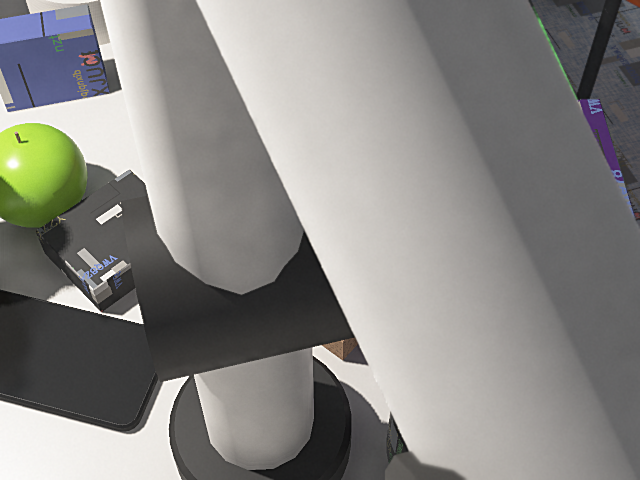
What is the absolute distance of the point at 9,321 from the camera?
0.638 metres

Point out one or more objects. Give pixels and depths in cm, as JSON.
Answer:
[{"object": "box", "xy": [50, 58], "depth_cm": 73.5}]

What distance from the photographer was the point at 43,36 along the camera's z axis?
71.6 cm

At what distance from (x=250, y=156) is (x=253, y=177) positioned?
0.011 metres

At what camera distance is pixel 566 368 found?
17.1 centimetres

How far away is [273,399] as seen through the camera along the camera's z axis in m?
0.477

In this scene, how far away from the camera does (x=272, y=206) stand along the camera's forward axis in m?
0.357

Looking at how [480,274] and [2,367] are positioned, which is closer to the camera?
[480,274]

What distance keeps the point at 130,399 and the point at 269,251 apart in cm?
26.9

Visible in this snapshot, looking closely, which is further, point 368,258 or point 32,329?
point 32,329

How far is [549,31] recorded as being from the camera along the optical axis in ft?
7.317

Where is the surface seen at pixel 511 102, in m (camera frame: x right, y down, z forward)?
(0.037, -0.026, 0.176)

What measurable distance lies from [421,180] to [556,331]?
0.038 m

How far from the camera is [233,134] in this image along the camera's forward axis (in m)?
0.319

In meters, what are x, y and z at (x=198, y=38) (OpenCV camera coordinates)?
(-0.038, -0.062, 0.284)

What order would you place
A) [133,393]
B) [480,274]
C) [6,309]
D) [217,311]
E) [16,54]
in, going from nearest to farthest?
1. [480,274]
2. [217,311]
3. [133,393]
4. [6,309]
5. [16,54]

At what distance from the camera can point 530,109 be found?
17.7 cm

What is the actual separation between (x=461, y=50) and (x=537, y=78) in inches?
0.70
